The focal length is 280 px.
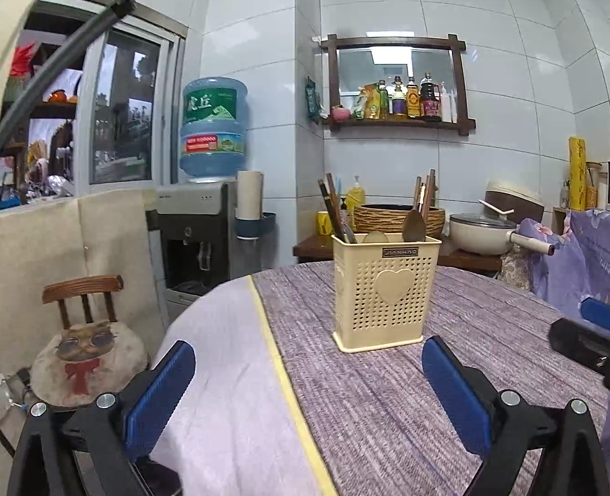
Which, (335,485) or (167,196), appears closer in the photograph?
(335,485)

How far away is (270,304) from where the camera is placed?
52.7cm

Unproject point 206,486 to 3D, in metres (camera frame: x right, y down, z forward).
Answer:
(-0.082, 0.193, 0.158)

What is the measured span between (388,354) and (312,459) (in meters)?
0.199

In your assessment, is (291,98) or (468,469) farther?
(291,98)

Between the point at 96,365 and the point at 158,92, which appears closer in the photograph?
the point at 96,365

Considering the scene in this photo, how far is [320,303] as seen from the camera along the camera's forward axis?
1.754 ft

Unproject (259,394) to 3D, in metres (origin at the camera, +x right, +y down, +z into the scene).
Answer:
(-0.052, 0.164, 0.284)

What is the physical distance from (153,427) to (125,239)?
3.291ft

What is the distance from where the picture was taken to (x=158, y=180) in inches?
40.73

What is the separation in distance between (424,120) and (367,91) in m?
0.310

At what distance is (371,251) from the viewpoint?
1.104 ft

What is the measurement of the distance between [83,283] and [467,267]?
121.0 centimetres

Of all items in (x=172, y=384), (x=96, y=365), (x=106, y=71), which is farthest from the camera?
(x=106, y=71)

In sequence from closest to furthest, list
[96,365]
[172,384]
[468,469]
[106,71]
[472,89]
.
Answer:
1. [172,384]
2. [468,469]
3. [96,365]
4. [106,71]
5. [472,89]

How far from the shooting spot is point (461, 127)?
1.109 m

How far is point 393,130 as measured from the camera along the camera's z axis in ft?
4.210

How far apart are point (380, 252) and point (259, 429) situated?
0.244 m

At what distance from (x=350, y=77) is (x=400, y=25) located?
446mm

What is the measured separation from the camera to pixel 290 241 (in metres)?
1.145

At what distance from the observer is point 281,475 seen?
17.6 cm

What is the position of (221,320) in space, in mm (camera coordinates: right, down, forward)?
(-144, 124, 460)

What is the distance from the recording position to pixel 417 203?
0.423 meters
